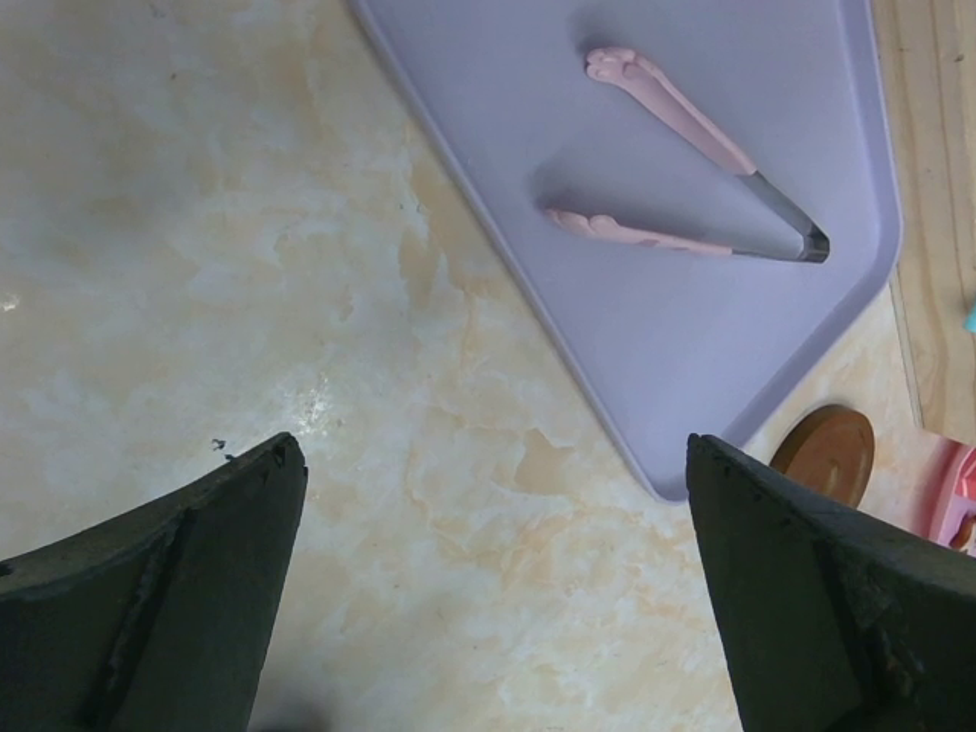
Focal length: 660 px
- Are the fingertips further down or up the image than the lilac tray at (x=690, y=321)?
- Down.
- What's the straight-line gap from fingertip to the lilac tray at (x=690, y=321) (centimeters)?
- About 20.1 centimetres.
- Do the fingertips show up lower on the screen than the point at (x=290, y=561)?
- No.
